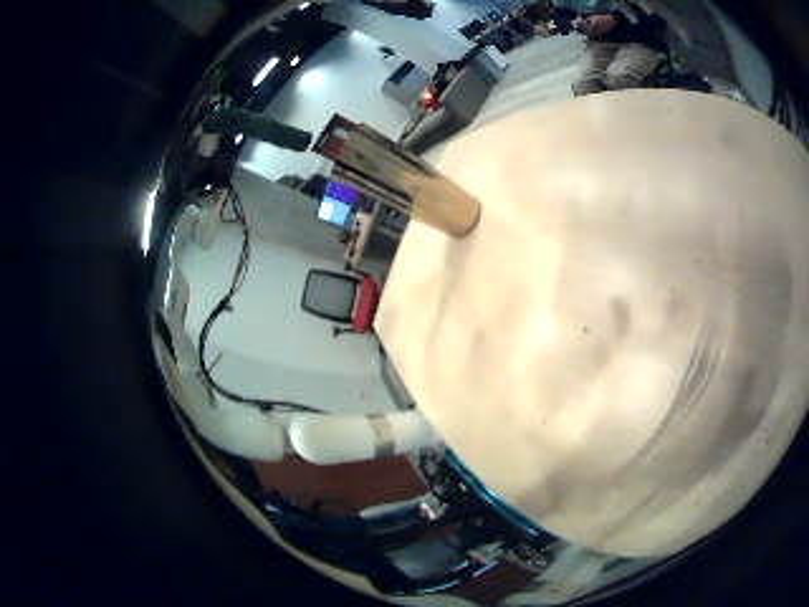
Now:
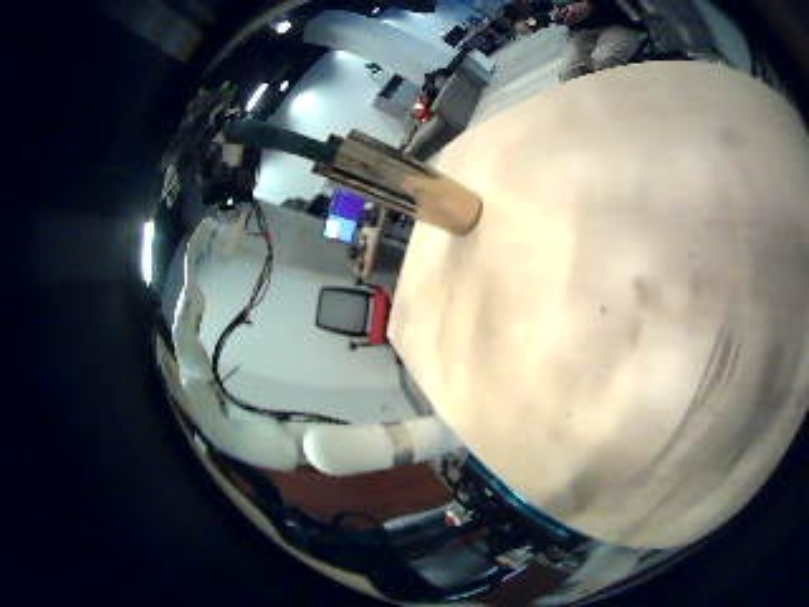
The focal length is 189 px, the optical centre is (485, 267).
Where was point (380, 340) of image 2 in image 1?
[364, 327]
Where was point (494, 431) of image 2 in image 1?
[473, 430]
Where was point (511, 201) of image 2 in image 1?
[510, 208]
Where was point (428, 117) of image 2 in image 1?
[435, 107]
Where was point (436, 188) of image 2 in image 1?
[434, 188]
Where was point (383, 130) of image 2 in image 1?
[387, 115]
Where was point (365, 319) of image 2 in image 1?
[351, 305]
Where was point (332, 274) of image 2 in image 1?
[322, 256]
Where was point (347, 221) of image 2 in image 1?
[342, 204]
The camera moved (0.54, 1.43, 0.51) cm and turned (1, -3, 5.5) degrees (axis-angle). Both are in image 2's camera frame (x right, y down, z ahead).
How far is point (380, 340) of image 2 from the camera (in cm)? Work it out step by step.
Same point in image 1: (364, 327)
Lens distortion: too large to triangulate
Depth by eye ≈ 137.9 cm
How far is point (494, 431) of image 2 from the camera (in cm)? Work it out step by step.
Same point in image 1: (473, 430)
Lens distortion: too large to triangulate
Depth by eye ≈ 22.8 cm
